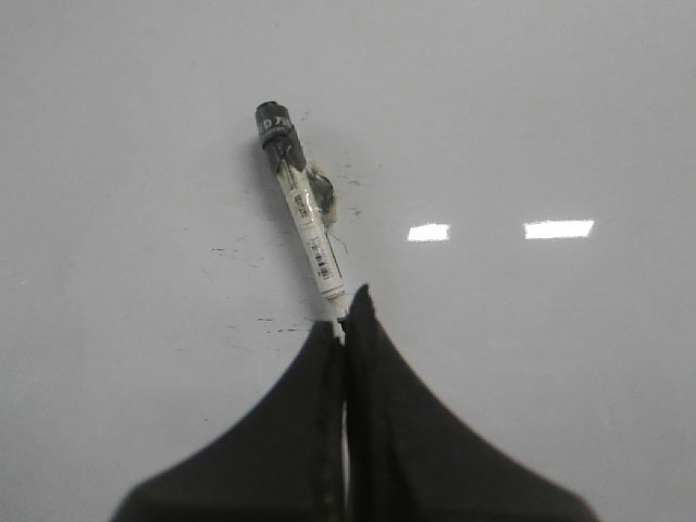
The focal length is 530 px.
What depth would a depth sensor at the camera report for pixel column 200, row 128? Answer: 33.1 cm
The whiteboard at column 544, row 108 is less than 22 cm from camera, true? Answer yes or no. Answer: No
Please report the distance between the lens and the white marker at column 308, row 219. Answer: 30.0 cm
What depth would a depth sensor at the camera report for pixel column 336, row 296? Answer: 30.8 cm
